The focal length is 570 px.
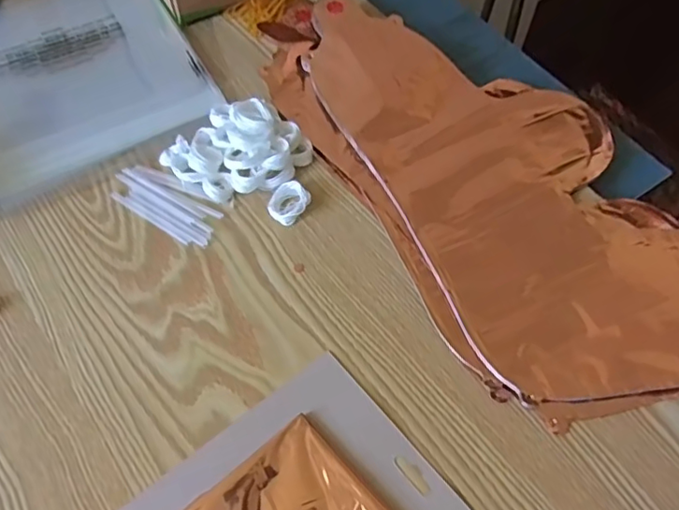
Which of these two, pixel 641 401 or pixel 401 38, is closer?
pixel 641 401

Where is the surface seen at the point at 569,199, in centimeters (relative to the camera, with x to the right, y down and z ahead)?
(17.6, -4.1, 44.5)

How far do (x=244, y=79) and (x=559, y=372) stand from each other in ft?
1.173

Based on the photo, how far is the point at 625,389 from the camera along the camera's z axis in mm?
366

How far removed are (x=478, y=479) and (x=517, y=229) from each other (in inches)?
7.23

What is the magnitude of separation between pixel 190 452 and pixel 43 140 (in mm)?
298

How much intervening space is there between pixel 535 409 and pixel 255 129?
29.1 cm

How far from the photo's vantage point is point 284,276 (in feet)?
1.349

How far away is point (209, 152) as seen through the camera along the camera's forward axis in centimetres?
45.8

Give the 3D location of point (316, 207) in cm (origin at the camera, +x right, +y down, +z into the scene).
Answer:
(-1.8, -3.6, 44.5)

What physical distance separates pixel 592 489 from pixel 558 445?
0.031m

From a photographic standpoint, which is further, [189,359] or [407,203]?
[407,203]

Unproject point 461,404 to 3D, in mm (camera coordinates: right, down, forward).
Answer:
(79, 97, 360)

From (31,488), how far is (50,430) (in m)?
0.036

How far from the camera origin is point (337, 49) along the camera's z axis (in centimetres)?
51.8

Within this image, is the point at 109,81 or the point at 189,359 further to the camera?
the point at 109,81

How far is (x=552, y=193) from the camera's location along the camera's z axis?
0.447m

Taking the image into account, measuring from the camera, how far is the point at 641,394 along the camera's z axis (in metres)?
0.365

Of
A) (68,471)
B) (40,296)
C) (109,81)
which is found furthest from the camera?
(109,81)

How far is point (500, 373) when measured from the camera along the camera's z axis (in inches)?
14.42

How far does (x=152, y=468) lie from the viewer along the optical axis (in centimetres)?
33.6

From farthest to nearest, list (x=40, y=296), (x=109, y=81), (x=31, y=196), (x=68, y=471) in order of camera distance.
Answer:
1. (x=109, y=81)
2. (x=31, y=196)
3. (x=40, y=296)
4. (x=68, y=471)

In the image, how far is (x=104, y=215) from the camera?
43.8 cm
